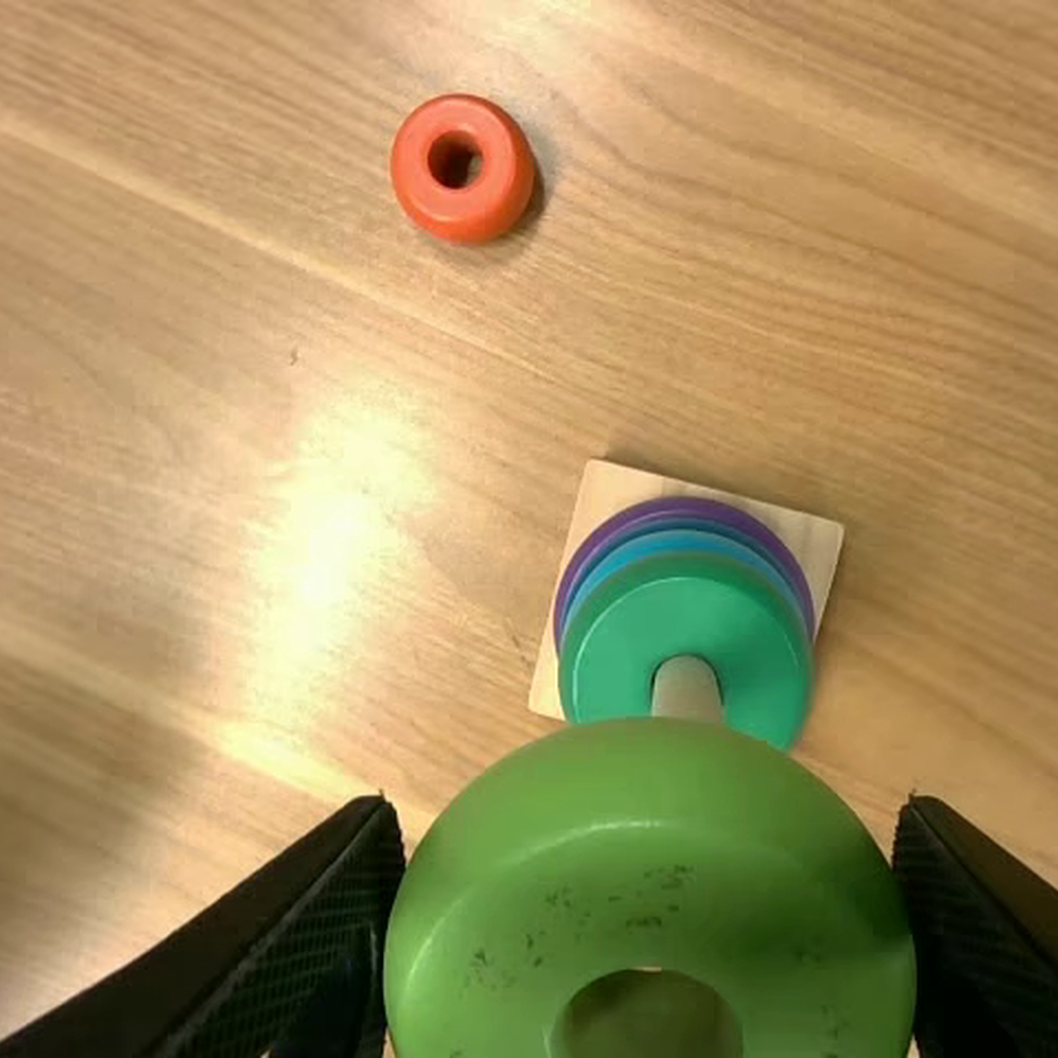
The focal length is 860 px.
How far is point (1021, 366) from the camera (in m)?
0.277
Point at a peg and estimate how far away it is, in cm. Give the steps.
Location: (684, 691)
Endpoints: (653, 688), (717, 688)
Size in the image = 717 − 653 = 64 px
Physical size ≈ 1.3 cm
Distance from the camera = focal length × physical size / size in the image = 860 × 1.3 / 64 = 17.5 cm
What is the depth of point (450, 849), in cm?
8.0
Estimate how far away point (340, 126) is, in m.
0.277
